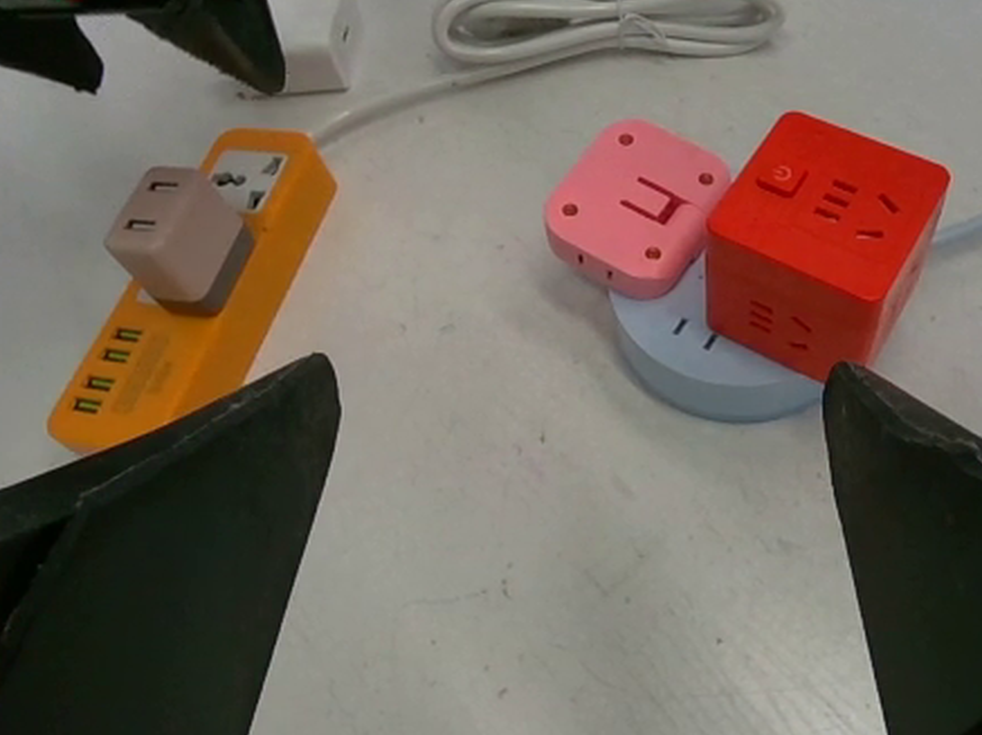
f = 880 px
Operator: Counting pixel columns from the left edge, does the red cube at (821, 232) sit in a higher-numbered column than the orange power strip?
Robot: yes
Operator: Does a band rising from the image's bottom edge touch the orange power strip before it touches the red cube at (821, 232)?
Robot: yes
Operator: Leave the leftmost of the two items and take the other. Which one gets taken, the orange power strip or the red cube at (821, 232)?
Robot: the red cube
